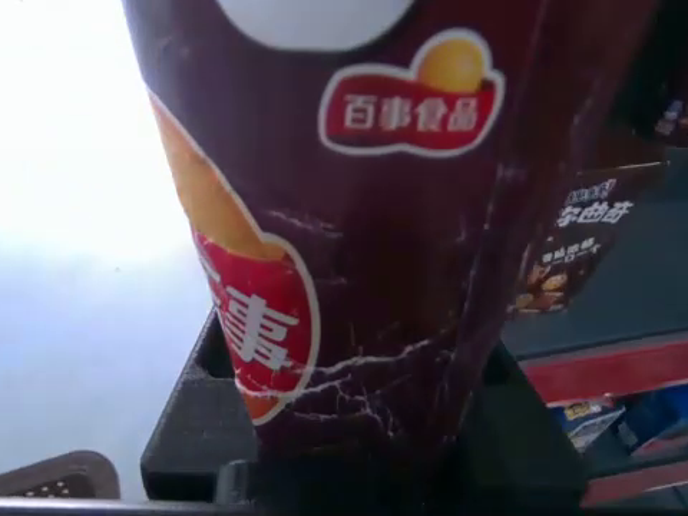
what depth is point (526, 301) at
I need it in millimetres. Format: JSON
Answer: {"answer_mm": 368}
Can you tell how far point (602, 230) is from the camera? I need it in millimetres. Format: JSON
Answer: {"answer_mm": 315}
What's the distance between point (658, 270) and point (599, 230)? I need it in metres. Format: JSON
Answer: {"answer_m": 0.193}
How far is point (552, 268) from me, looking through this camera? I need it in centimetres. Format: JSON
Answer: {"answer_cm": 33.6}
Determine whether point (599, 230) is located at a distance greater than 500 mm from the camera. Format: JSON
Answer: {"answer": false}
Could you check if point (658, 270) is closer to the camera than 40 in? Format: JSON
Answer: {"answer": true}
